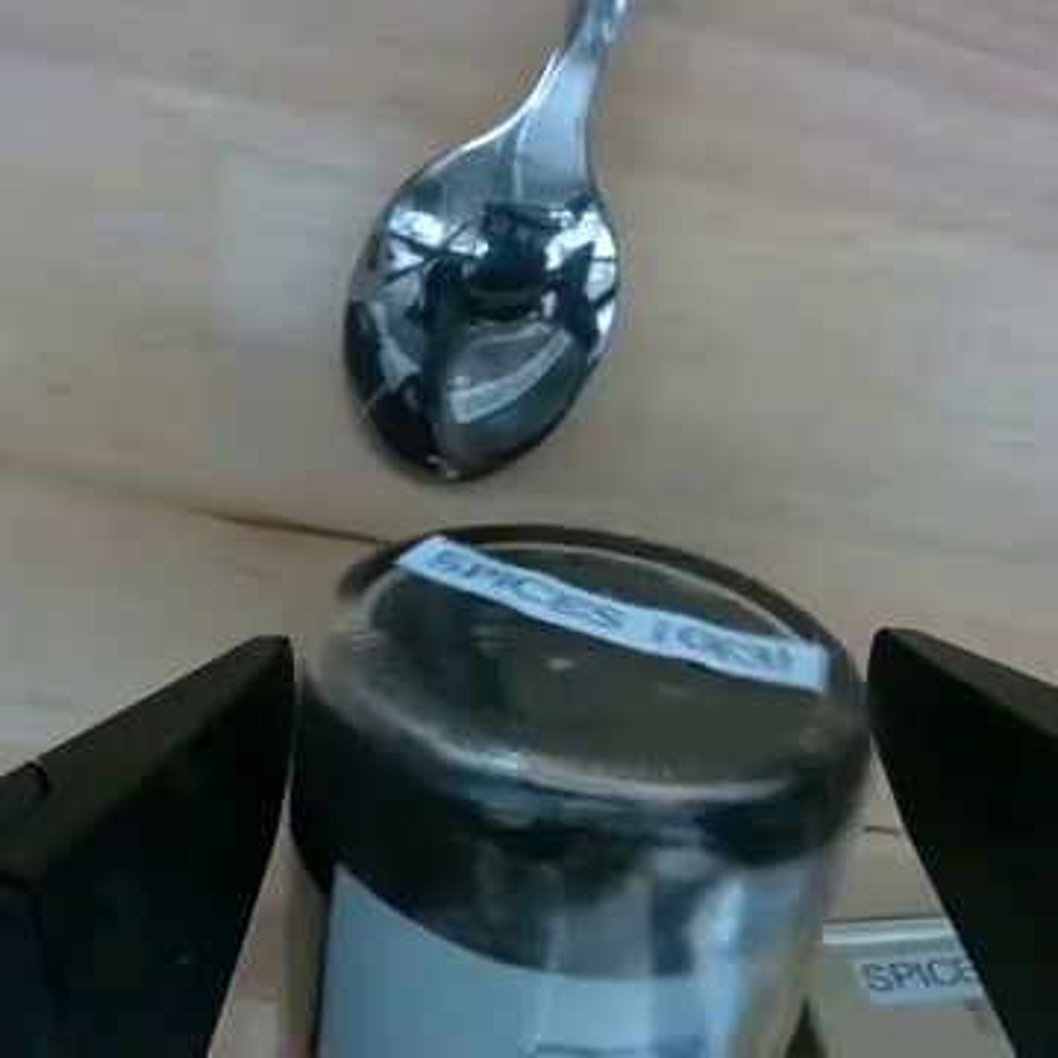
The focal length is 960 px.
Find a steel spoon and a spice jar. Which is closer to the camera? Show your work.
Steel spoon: pixel (471, 310), depth: about 11.4 cm
Spice jar: pixel (577, 794), depth: about 7.5 cm
Depths: 7.5 < 11.4
Closer to the camera: spice jar
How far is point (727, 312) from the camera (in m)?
0.12
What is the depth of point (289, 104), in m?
0.11
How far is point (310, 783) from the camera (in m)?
0.09
